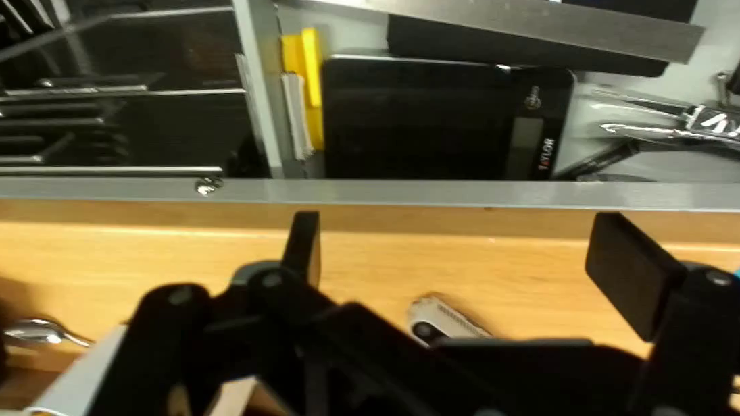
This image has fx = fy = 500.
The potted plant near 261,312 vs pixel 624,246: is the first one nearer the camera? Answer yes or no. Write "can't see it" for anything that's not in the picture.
can't see it
Which has the larger distance to the camera, the glossy black scale near 419,117 or pixel 407,335? Write "can't see it" for anything that's not in the picture.
the glossy black scale near 419,117
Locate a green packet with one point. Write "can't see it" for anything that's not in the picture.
can't see it
